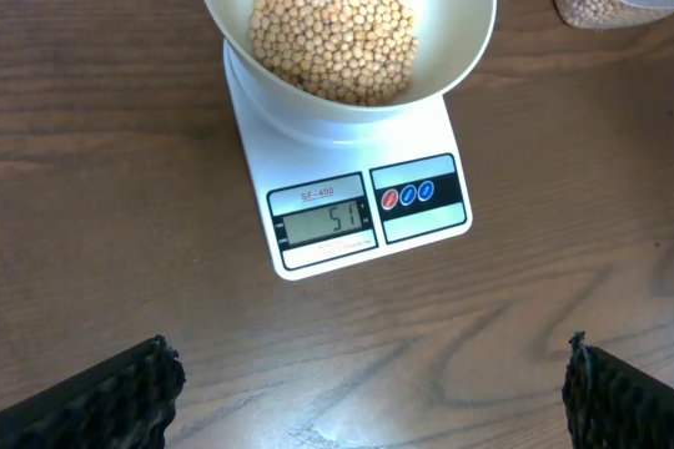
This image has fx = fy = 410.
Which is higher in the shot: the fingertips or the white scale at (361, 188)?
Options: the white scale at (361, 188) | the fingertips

the white scale at (361, 188)

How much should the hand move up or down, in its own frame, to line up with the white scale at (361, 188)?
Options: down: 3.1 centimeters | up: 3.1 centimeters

down: 3.1 centimeters

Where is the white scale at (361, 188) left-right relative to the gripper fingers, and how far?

Left: 1.0 centimeters

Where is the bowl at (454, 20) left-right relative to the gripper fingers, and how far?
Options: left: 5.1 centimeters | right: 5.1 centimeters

right: 5.1 centimeters

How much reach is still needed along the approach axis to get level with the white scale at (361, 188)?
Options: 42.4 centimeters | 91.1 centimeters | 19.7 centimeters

19.7 centimeters

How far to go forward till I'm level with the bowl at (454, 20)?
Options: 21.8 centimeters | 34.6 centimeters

21.8 centimeters

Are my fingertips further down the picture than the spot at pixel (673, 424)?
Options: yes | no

no

